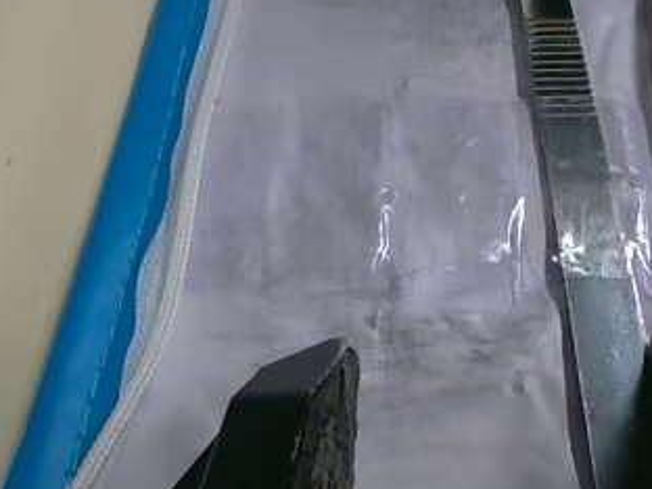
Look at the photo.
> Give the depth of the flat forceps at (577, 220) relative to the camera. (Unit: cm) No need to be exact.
11 cm
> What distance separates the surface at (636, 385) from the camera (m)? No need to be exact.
0.10 m
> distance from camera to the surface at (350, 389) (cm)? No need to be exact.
9 cm
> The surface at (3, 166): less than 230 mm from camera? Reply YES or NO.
YES
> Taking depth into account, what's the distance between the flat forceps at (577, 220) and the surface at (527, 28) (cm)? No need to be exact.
4 cm
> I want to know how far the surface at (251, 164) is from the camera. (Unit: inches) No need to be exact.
5 in
